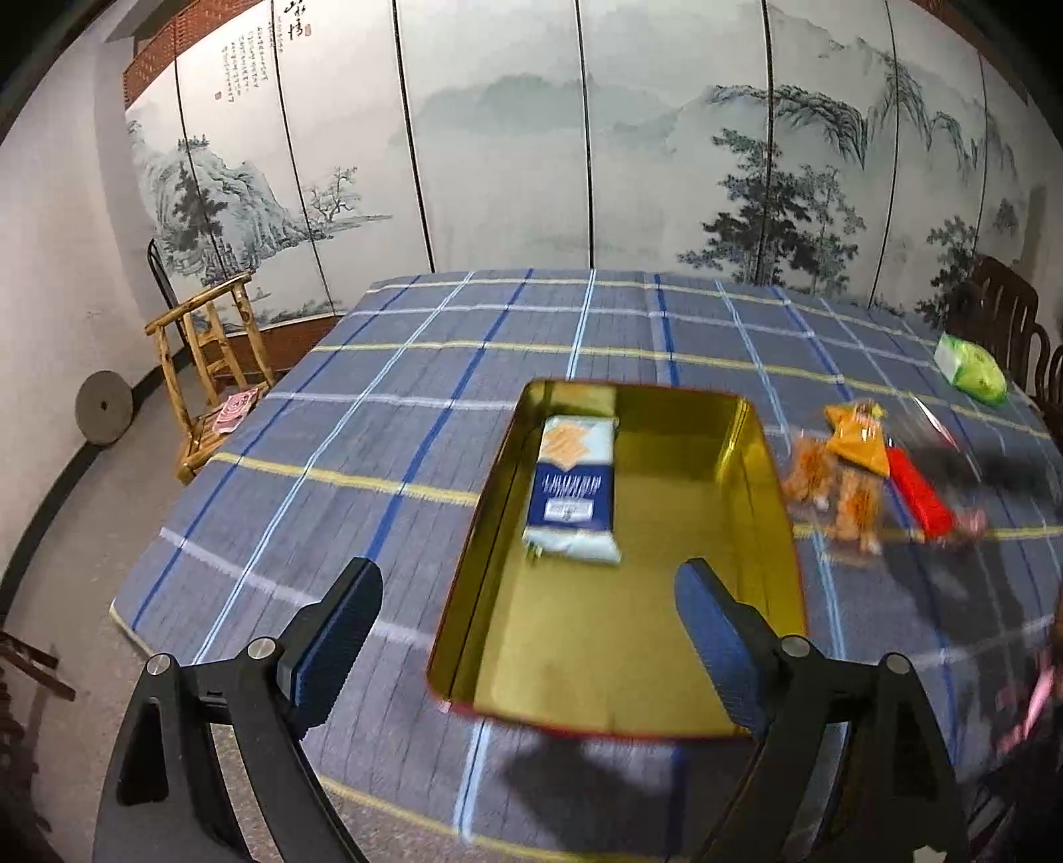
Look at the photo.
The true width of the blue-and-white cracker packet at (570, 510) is 5.2cm.
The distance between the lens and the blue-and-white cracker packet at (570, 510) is 25.5cm.
